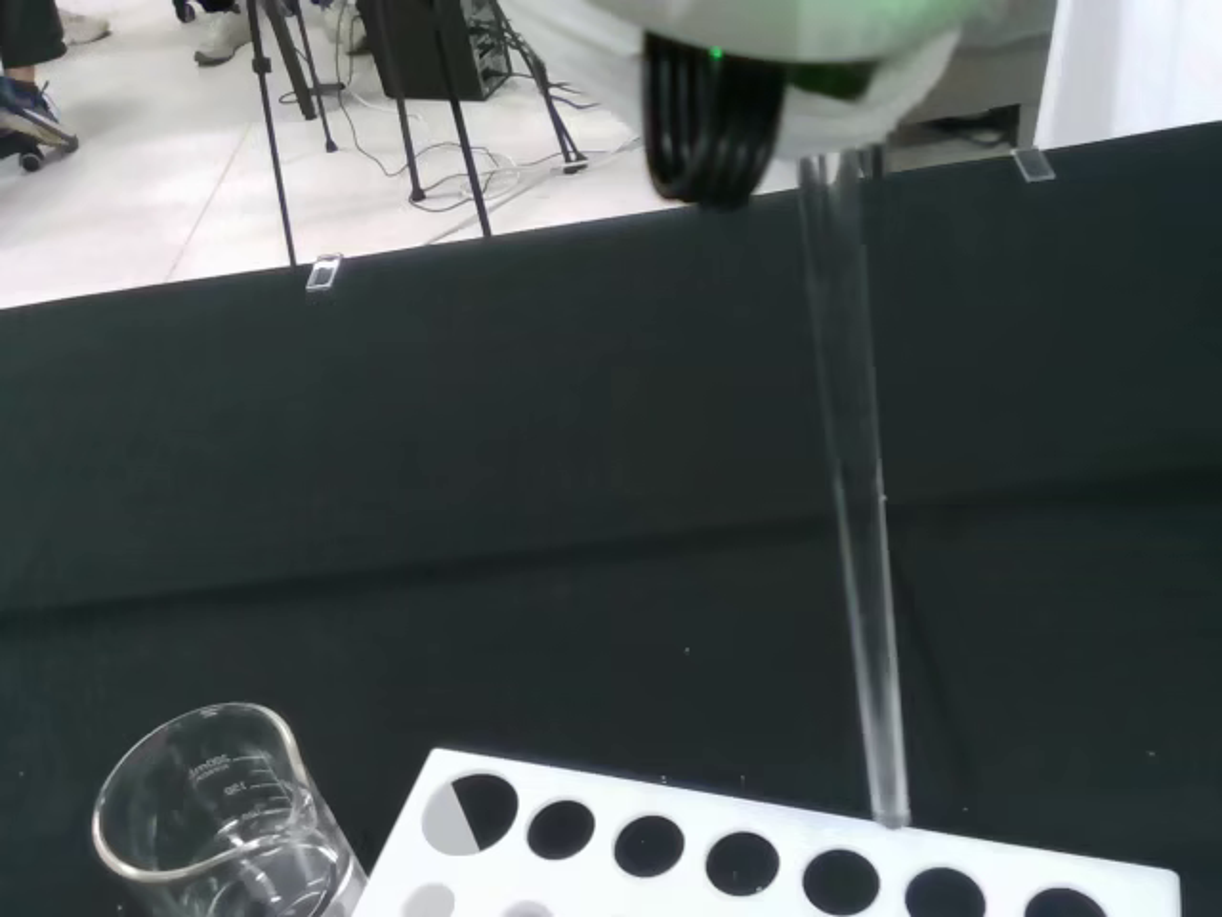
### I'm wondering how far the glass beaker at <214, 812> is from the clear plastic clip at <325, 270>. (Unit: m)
0.502 m.

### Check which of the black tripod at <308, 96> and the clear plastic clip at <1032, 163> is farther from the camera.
The black tripod.

